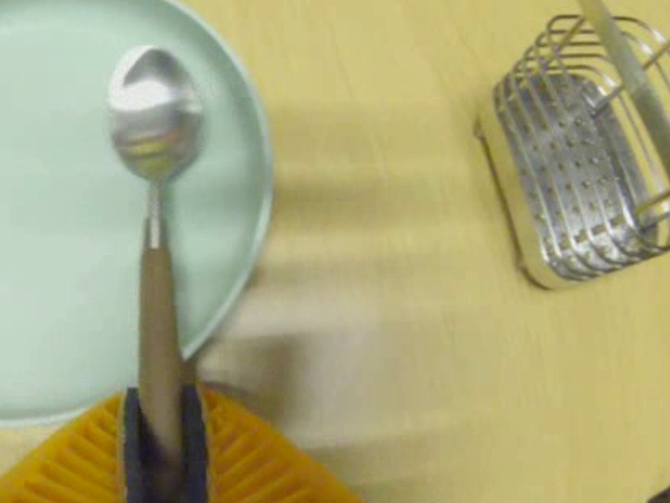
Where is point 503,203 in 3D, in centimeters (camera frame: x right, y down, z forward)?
(7.7, -2.1, 22.7)

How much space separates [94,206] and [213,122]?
0.059 meters

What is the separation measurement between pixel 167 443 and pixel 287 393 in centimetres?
6.5

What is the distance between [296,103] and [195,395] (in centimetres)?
14.5

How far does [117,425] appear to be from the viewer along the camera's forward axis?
0.391 ft

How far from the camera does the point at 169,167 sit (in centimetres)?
18.2

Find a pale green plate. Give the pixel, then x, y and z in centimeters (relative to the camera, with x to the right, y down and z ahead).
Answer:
(25, 292), at (-11.0, 2.1, 16.6)

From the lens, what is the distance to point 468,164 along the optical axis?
228 mm

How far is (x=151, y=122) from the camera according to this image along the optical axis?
0.177 metres

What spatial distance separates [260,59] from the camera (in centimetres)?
22.1

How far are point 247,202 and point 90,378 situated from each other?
0.091 metres

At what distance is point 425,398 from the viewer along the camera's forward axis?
0.635 feet

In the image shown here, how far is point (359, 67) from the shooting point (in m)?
0.230

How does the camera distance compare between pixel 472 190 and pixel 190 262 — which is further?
pixel 472 190

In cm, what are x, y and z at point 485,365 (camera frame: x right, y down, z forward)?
(6.4, 5.4, 20.3)

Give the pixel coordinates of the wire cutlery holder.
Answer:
[633, 130]

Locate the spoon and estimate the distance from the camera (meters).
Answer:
(156,122), 0.177 meters

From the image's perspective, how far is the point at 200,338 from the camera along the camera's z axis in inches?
6.29

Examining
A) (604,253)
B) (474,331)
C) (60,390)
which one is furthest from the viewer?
(474,331)
